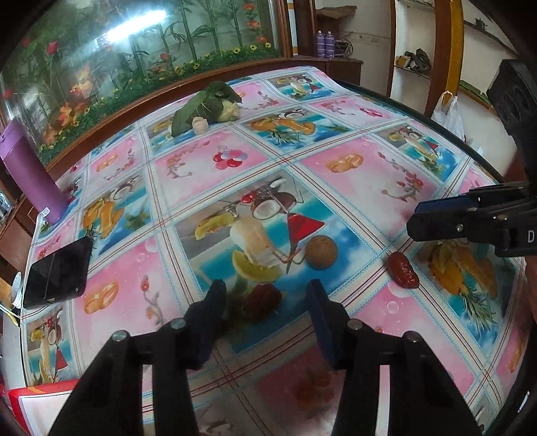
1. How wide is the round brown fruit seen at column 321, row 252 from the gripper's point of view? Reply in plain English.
I'd estimate 23 mm.
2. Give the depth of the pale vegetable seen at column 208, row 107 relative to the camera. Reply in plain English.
282 mm from the camera.
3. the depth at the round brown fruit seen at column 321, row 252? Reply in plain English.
Its depth is about 129 mm.
